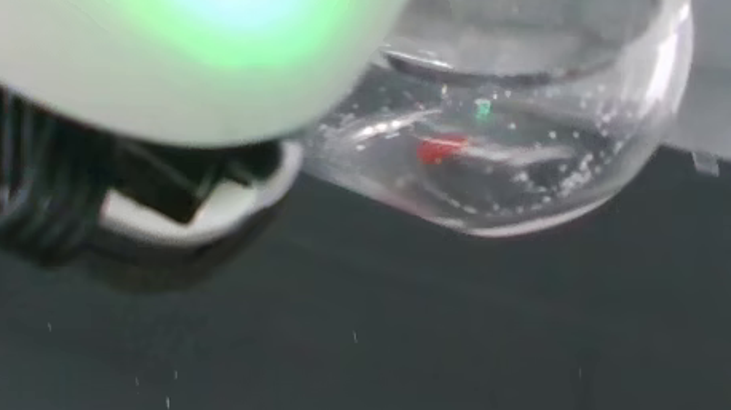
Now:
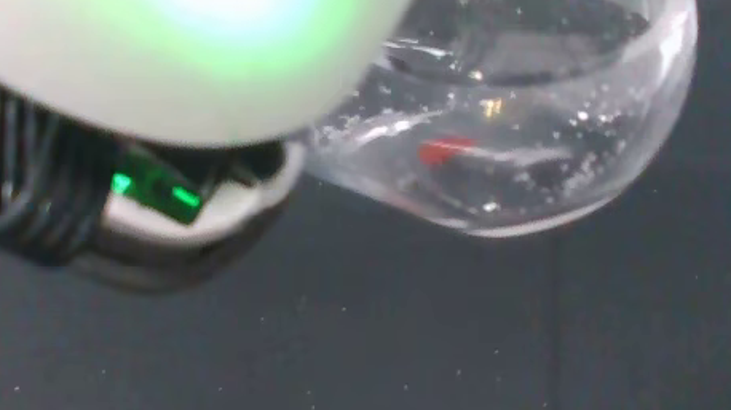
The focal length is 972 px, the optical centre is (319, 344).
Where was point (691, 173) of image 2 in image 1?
[720, 380]
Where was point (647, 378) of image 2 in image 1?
out of view
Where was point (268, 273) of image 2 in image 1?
out of view
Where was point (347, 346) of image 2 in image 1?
out of view
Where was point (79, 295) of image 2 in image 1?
out of view
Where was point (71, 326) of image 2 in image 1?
out of view
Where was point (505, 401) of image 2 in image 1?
out of view
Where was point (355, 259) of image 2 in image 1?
out of view
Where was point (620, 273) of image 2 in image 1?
out of view
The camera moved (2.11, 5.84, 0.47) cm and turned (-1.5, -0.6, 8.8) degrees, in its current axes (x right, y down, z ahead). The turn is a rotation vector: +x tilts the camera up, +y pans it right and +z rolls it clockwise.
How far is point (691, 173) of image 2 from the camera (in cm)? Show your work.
Same point in image 1: (720, 380)
Lens distortion: small
Corrected for the turn = (720, 380) rotated by (1.5, 0.6, -8.8) degrees = (731, 292)
Disparity in y = 292 - 173 = 119 px
Pixels from centre = 292 - 344 = -52 px
Depth = (focal length * move down - pixels from centre * move ahead) / disparity = (972 * 5.84 - (-52) * 0.47) / 119 = (5676.48 - (-24.44)) / 119 = 5700.92 / 119 = 47.9 cm
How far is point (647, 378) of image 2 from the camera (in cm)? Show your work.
Same point in image 1: out of view, so can't triangulate
Depth ≈ 34.0 cm
